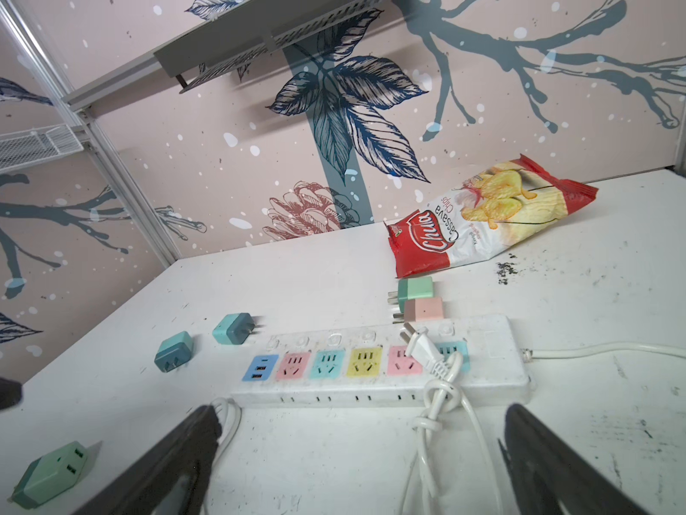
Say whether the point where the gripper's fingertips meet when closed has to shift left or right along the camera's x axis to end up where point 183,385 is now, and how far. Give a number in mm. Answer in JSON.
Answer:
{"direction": "left", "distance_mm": 222}

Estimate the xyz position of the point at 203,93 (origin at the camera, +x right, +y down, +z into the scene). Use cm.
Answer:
(-30.8, -34.0, 65.5)

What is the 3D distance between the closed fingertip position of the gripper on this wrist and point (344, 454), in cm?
20.1

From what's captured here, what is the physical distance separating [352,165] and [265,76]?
243 millimetres

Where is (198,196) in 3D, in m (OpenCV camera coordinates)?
(-0.384, -0.153, 0.796)

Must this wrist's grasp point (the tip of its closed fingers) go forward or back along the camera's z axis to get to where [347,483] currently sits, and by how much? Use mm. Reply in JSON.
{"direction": "forward", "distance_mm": 146}

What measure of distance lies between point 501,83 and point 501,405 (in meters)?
0.500

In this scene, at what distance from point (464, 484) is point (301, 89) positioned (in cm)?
64.0

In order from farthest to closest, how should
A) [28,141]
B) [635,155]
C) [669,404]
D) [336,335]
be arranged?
[28,141] → [635,155] → [336,335] → [669,404]

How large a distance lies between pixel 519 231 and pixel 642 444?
252mm

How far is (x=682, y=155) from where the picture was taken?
0.449 metres

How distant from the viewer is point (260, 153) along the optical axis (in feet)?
2.261

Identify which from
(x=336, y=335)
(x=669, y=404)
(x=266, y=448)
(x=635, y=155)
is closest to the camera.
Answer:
(x=669, y=404)

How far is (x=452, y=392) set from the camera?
215mm

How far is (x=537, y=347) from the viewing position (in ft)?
0.901

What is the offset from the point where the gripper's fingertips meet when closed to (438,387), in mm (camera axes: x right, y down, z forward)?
(70, 46, 127)

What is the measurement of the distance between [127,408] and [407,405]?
38.1 cm

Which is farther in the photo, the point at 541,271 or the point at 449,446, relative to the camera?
the point at 541,271

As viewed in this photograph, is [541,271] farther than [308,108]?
No

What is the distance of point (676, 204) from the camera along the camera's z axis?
366mm

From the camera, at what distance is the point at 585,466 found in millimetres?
65

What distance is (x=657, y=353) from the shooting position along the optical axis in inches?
9.19

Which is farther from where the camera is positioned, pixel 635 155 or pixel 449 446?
pixel 635 155

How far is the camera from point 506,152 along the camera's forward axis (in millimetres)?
542

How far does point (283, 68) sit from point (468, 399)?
0.625 metres

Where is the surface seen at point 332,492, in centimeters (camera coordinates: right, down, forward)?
(-0.8, 17.9, 23.9)

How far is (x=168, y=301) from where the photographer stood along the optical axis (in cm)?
65.1
